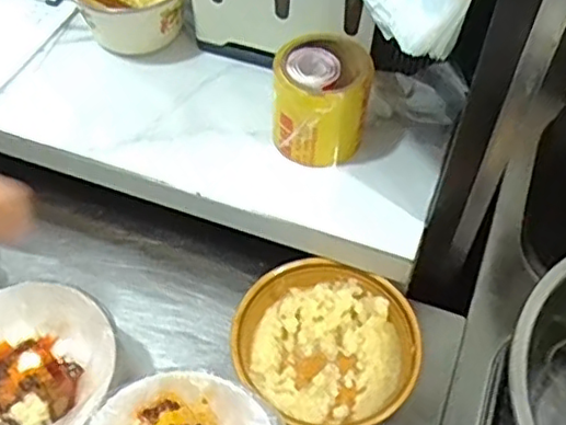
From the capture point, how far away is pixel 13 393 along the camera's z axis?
2.109ft

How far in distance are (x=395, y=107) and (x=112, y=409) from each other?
1.355 ft

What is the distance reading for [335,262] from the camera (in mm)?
688

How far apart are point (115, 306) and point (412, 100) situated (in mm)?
382

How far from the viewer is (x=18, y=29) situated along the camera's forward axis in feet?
2.770

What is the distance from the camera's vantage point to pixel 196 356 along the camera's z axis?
2.292 feet

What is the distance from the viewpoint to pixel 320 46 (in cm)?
67.7

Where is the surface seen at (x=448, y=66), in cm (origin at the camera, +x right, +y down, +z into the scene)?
(16.0, -14.2, 67.0)

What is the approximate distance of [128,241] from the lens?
79.2 centimetres

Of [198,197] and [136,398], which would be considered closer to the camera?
[136,398]

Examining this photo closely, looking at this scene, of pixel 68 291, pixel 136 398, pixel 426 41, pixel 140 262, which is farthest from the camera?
pixel 140 262

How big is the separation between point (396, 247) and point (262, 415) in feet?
0.665

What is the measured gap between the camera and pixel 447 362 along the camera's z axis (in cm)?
71.7

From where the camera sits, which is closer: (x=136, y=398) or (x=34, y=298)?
(x=136, y=398)

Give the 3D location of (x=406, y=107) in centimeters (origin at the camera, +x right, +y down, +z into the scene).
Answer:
(13.0, -11.0, 72.4)

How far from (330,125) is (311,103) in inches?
1.17

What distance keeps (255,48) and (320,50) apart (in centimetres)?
14.3

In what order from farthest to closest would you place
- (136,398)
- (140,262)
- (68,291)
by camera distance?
(140,262)
(68,291)
(136,398)

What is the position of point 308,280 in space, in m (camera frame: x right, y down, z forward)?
(0.026, 0.071, 0.716)

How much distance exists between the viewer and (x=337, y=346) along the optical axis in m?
0.694

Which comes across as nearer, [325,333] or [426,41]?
[426,41]

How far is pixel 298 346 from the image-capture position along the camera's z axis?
69.3cm

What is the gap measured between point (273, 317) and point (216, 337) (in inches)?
2.54
